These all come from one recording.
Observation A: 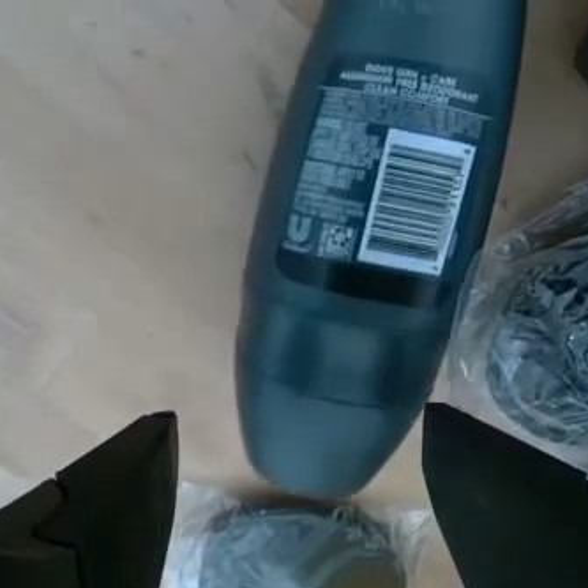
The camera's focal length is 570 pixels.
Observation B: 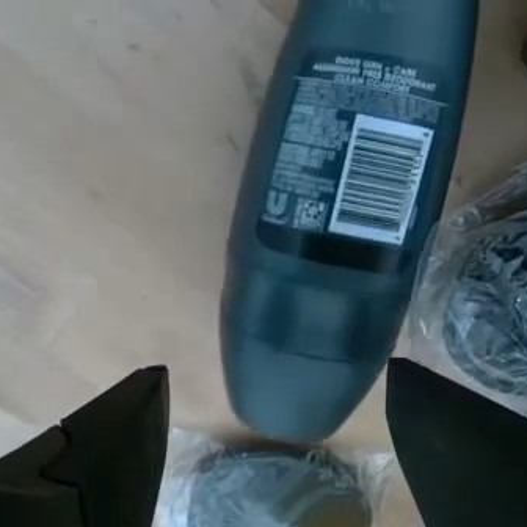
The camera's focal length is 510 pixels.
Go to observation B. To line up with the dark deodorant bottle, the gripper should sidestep right.
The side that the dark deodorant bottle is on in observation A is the right.
